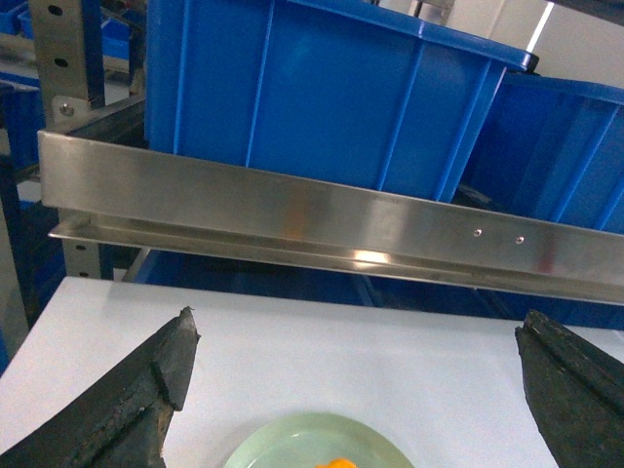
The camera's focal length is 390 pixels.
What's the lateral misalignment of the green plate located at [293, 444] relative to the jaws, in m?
It comes to 0.03 metres to the left.
